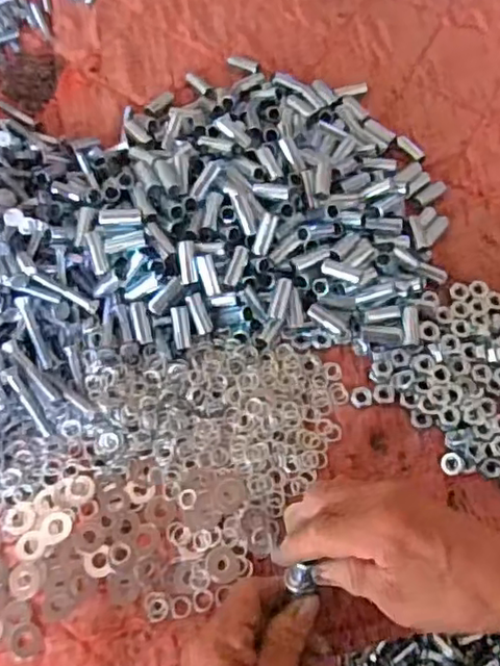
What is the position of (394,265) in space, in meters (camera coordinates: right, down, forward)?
(0.120, -0.056, 0.532)

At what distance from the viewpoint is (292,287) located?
519 mm

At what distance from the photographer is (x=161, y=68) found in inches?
24.79

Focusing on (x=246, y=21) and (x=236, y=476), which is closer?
(x=236, y=476)

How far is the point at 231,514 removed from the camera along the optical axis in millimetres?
482

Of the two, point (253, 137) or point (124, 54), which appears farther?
point (124, 54)

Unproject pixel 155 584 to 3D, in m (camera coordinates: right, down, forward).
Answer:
(-0.065, 0.174, 0.465)

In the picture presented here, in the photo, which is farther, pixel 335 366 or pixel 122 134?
pixel 122 134

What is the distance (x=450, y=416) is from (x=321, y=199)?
0.203m

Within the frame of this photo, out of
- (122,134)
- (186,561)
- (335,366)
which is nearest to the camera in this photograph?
(186,561)

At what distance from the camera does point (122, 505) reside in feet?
1.586

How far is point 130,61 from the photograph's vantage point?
2.073ft

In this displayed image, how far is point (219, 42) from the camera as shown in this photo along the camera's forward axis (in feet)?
2.113

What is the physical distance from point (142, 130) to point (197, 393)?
0.833 feet

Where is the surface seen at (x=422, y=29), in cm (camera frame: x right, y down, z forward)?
(17.9, -31.5, 65.0)

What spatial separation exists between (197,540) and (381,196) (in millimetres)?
315

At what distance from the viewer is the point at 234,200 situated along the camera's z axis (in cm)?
51.2

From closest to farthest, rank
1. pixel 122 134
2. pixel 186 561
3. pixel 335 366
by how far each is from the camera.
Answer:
1. pixel 186 561
2. pixel 335 366
3. pixel 122 134

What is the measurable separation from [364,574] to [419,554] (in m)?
0.048

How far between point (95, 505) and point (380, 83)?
46.8 centimetres

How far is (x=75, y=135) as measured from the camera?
599 mm

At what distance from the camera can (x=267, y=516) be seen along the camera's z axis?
0.480m

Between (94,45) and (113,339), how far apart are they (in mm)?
319
